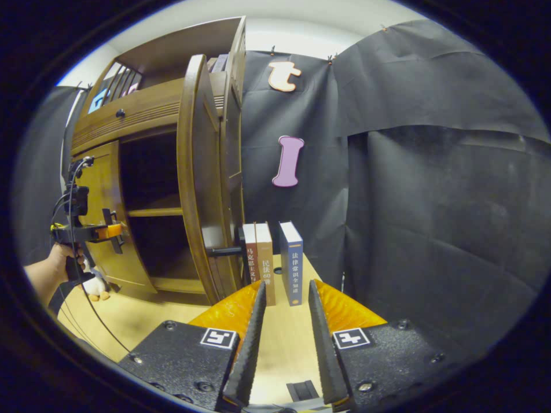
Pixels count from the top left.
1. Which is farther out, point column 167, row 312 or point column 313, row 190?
Point column 313, row 190.
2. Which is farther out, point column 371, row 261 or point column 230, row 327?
Point column 371, row 261.
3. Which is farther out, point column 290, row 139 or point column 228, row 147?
Point column 290, row 139.
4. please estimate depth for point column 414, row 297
Approximately 47.6 centimeters.
